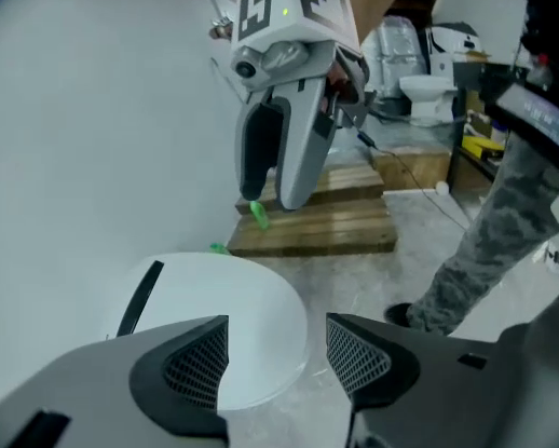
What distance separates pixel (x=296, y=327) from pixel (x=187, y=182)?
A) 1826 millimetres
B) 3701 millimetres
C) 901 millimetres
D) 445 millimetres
C
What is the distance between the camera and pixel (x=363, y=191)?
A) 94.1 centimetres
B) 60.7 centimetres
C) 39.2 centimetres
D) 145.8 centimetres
A
